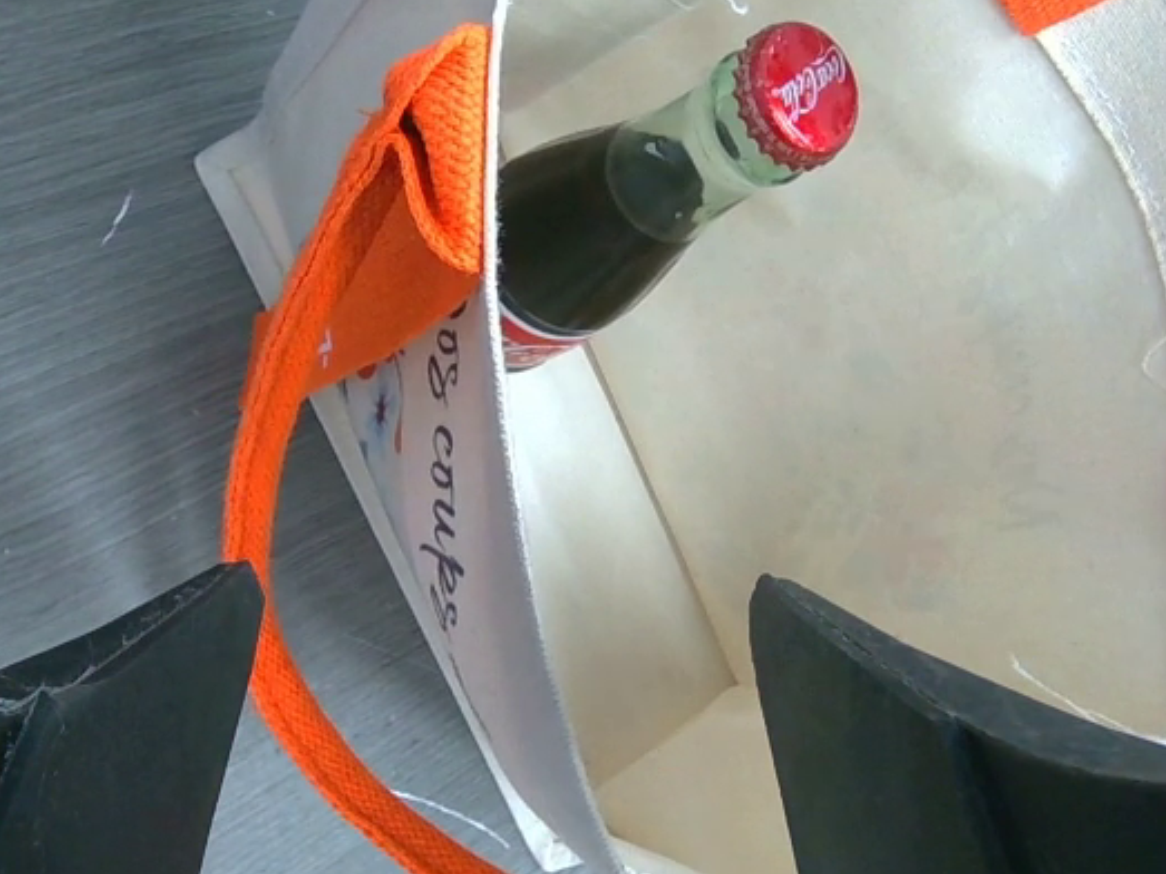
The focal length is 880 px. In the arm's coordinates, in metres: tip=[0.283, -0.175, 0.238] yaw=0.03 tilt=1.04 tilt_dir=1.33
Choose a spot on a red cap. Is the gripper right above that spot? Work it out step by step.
Red cap: pixel (794, 92)
Where the gripper would land: (276, 577)
Offset right in the image ≈ 0.050 m
Offset up in the image ≈ 0.092 m
Image right, in the arm's axes = (cos(yaw), sin(yaw)) = (cos(0.03), sin(0.03)) = (1.000, 0.030)
Image up, in the arm's axes = (-sin(yaw), cos(yaw)) = (-0.030, 1.000)
Move = offset right × image right + offset up × image up = 0.050 × (1.000, 0.030) + 0.092 × (-0.030, 1.000) = (0.047, 0.093) m
Target = tip + move = (0.283, -0.175) + (0.047, 0.093) = (0.330, -0.082) m
Distance to move = √(0.047² + 0.093²) = 0.104 m
Lined up (within 0.02 m)? 0.104 ≥ 0.02, so no
